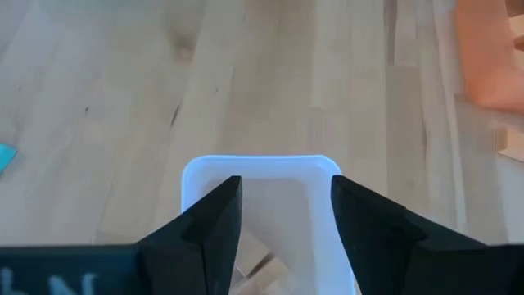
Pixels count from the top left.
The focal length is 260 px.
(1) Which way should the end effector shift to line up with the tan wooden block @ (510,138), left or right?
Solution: Right
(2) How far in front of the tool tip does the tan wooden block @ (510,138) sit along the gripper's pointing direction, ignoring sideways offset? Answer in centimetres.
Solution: 20.9 cm
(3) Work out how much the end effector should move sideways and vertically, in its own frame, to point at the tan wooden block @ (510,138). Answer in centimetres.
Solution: Right 29.6 cm / down 4.7 cm
